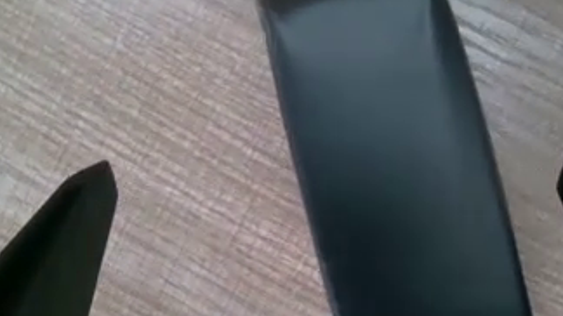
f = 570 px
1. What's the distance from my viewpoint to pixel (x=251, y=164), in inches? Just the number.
6.7
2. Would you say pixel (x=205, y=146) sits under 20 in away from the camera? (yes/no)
yes
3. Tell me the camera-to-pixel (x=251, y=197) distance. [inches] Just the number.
6.6
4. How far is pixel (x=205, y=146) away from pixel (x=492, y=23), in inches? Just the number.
3.5
